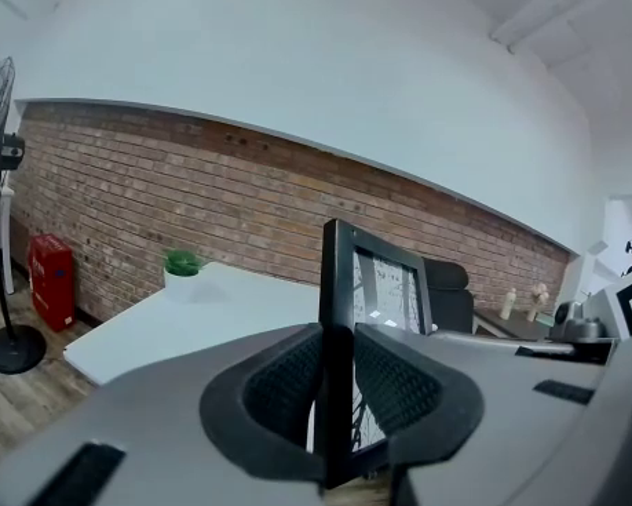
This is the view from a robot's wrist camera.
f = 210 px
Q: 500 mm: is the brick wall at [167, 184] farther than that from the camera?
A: yes
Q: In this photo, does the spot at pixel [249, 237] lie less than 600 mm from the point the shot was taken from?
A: no
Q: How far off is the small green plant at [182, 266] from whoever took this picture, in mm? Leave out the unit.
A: 578
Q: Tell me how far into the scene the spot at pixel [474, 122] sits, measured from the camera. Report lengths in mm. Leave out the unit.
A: 845
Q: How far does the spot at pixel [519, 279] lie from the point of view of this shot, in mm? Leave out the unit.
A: 1267
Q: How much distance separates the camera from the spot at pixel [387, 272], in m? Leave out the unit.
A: 0.140
